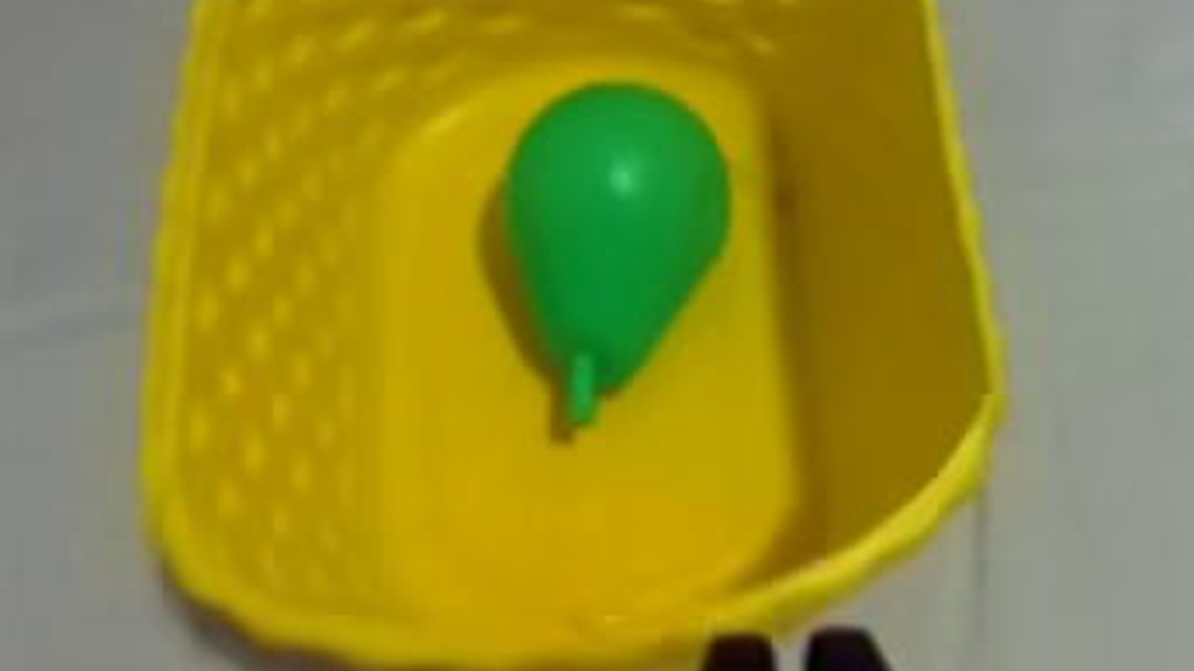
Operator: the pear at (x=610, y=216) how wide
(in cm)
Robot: I'd estimate 6.0 cm.
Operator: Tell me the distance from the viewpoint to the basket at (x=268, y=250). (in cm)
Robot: Close to 34.8 cm.
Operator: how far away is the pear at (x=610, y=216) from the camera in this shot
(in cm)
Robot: Roughly 35.6 cm.
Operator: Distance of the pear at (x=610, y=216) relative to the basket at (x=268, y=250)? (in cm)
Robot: About 9.6 cm, straight-line.
